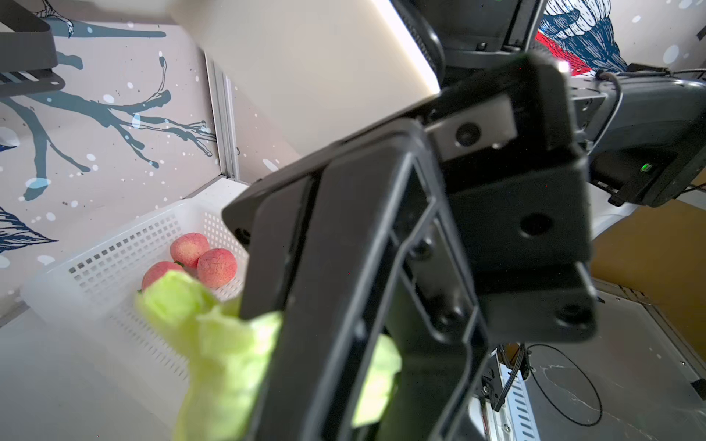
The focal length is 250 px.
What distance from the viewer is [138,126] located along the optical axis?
0.558m

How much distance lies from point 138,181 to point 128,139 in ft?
0.303

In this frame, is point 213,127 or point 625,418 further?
point 213,127

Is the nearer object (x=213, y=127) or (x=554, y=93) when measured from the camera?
(x=554, y=93)

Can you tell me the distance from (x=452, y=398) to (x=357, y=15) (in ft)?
0.274

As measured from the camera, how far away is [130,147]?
0.553 meters

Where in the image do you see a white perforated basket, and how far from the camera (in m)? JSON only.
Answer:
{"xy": [114, 267], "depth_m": 0.415}

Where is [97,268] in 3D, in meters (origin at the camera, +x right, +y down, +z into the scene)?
(-0.404, 0.079, 0.395)

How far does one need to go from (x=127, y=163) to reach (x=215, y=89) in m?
0.286

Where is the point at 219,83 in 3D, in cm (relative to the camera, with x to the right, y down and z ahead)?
(-36.3, -34.2, 68.4)

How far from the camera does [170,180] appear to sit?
66.5 cm

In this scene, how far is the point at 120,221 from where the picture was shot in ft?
1.836

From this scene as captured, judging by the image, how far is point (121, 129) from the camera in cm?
52.6

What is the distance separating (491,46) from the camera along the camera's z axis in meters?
0.105

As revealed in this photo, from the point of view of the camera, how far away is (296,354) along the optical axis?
3.6 cm

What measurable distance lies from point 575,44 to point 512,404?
62.8 cm

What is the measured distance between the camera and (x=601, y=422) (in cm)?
42.4

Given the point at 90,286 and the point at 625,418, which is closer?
the point at 90,286
